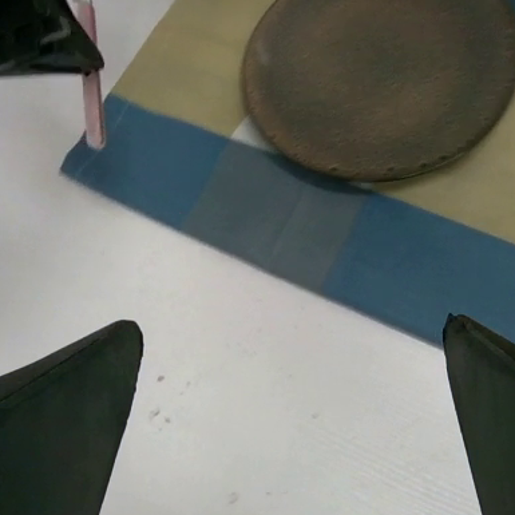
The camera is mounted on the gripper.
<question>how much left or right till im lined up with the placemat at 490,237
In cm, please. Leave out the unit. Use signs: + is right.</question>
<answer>14.4</answer>
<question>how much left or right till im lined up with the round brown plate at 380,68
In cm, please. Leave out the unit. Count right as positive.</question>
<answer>6.9</answer>
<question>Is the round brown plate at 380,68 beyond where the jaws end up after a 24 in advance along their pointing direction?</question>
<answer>No.</answer>
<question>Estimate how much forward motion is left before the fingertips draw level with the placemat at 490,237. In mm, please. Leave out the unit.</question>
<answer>192</answer>
